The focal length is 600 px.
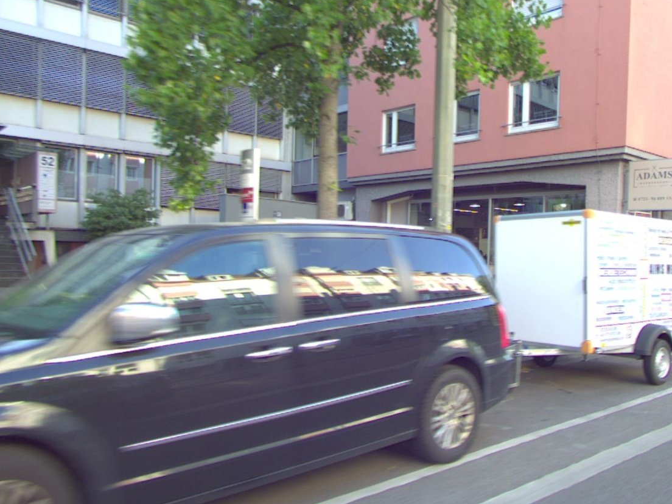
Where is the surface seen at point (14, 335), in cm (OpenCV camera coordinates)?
(-157, 39, 297)

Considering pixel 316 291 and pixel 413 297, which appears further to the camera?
pixel 413 297

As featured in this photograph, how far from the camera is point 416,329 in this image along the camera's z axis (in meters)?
4.20

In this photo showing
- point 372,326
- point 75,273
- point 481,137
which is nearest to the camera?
point 75,273

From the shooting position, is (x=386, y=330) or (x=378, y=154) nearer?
(x=386, y=330)

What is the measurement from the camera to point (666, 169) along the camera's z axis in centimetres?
1511

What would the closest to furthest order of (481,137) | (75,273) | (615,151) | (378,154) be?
1. (75,273)
2. (615,151)
3. (481,137)
4. (378,154)

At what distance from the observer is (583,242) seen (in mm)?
6869

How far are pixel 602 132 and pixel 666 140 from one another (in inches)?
90.1

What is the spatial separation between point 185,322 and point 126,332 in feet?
1.41

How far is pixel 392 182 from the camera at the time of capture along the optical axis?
2231cm

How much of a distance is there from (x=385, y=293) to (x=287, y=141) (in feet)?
79.5

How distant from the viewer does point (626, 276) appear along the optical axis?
719 cm

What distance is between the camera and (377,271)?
13.3 ft

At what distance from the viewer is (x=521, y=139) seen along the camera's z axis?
58.4 feet

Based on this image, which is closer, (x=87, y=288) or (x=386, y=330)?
(x=87, y=288)

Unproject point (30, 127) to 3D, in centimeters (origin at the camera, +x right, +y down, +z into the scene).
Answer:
(-1033, -404, 2060)

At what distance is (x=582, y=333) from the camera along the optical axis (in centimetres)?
688

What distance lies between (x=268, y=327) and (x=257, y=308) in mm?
293

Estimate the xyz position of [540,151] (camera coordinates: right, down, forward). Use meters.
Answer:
(5.88, -2.77, 17.30)

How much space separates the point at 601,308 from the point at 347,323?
432 cm

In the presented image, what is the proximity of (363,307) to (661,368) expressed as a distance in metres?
5.09

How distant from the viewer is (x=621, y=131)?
50.8ft
